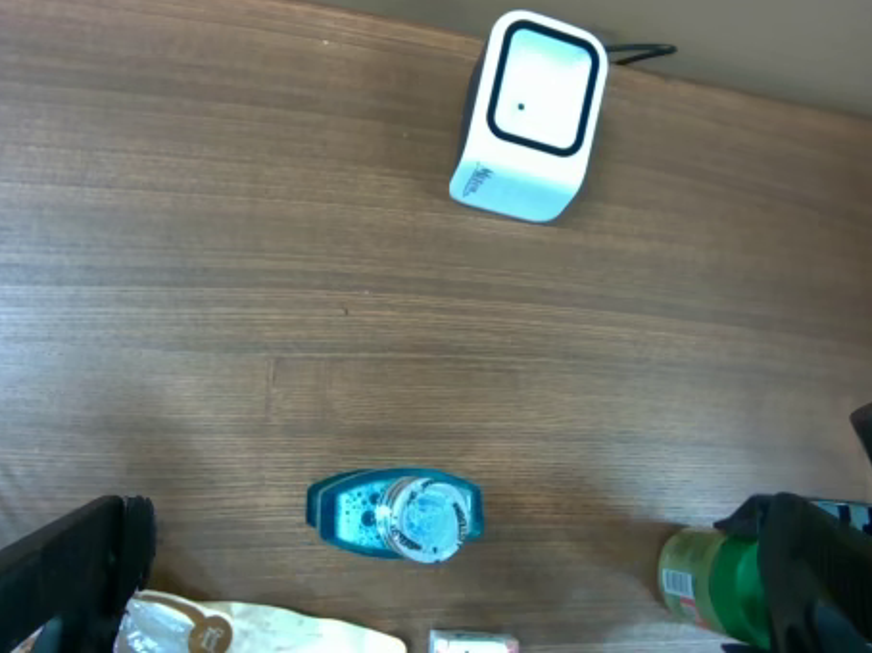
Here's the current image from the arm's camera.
With respect to the gripper tips, the lateral displacement of the green-lidded container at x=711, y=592 is 152 mm right.
Depth-wise, along the approach, the green-lidded container lies in front of the fingers by 179 mm.
Seen from the wrist camera, the green-lidded container sits off the gripper axis vertically, at 233 mm down.
